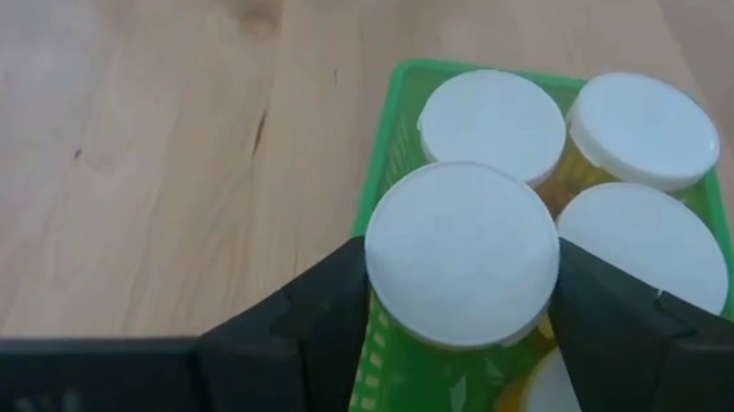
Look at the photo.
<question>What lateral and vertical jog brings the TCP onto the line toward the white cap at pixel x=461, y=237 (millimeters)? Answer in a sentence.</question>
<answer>To point right at the white cap at pixel x=461, y=237, I need to shift 1 mm right and 13 mm up.</answer>
